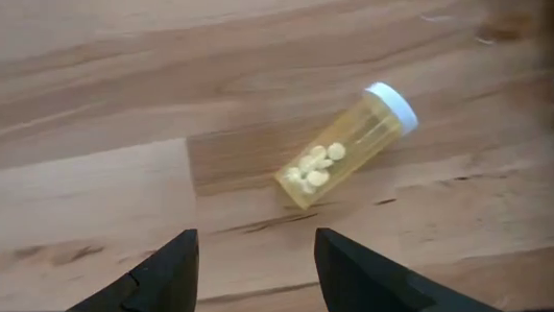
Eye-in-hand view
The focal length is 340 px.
camera depth of the yellow bottle: 17 cm
